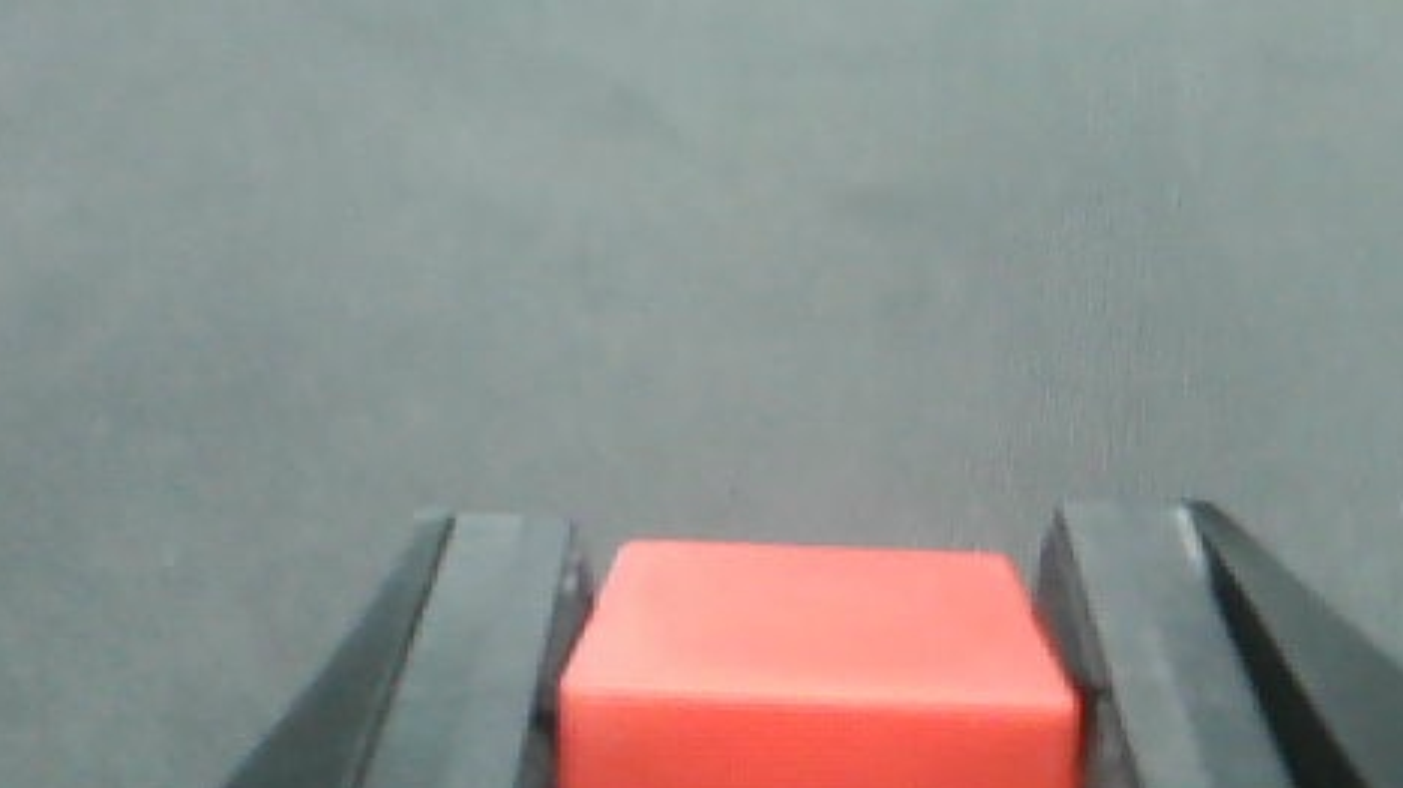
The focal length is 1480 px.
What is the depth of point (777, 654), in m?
0.097
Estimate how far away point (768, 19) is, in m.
0.775
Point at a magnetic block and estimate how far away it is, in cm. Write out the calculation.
Pixel: (819, 741)
Opposite edges: (562, 758), (1074, 758)
Span in the image = 1074 − 562 = 512 px
Physical span ≈ 3.2 cm
Distance = focal length × physical span ÷ span in the image = 1480 × 3.2 ÷ 512 = 9.2 cm
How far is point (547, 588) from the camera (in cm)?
10.0
